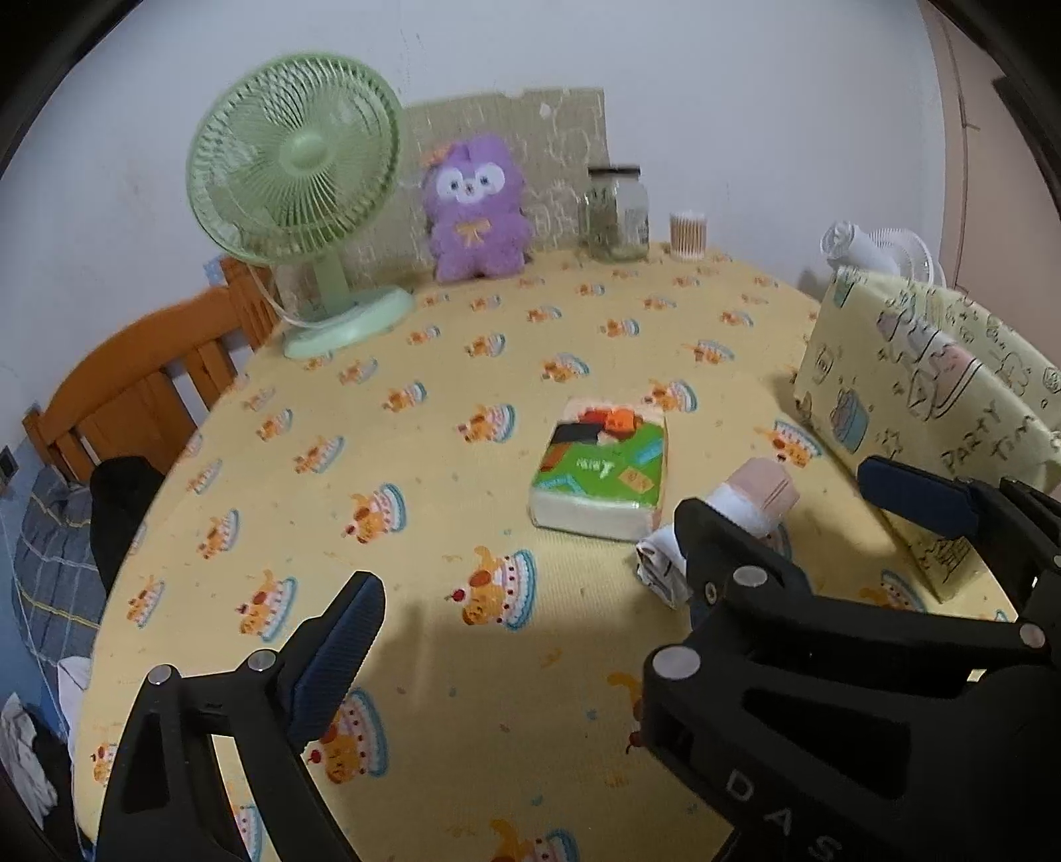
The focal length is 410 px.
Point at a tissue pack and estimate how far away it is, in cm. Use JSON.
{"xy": [601, 471], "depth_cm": 16.9}
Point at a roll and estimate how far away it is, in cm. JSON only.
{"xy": [756, 493], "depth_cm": 16.4}
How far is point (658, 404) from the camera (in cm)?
24.6
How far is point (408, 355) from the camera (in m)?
0.34
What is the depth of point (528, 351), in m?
0.32
